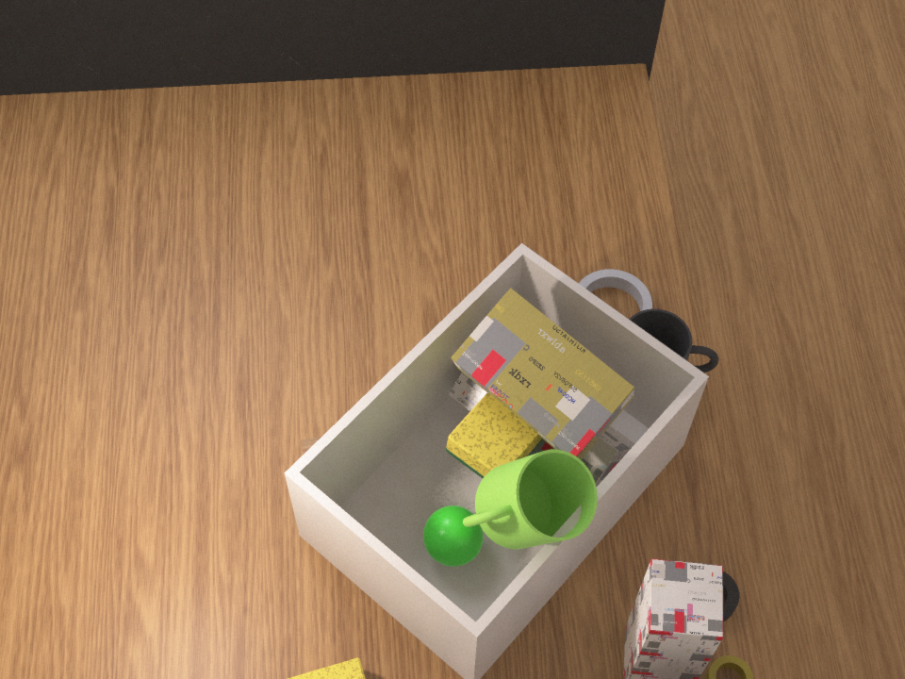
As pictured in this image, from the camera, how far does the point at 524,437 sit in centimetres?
141.3

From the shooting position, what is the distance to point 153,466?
1.539 m

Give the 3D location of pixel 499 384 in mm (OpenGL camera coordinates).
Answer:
(49, -47, -1388)

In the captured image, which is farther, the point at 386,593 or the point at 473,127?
the point at 473,127

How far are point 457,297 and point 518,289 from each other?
131 mm

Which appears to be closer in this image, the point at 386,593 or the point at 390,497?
the point at 386,593

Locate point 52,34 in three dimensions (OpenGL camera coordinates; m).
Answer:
(-0.523, 0.398, -1.726)

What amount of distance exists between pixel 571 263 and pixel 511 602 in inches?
21.11

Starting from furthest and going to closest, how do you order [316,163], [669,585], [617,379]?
1. [316,163]
2. [617,379]
3. [669,585]

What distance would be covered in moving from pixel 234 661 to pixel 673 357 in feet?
1.888

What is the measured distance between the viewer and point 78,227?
1.709 metres

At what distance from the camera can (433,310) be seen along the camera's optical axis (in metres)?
1.650

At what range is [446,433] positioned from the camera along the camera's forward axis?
5.120 feet

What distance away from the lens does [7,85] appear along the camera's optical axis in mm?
1802

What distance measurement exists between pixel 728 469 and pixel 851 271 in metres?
0.541

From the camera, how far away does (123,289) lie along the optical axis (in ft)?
5.453

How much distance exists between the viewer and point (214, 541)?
1.493m
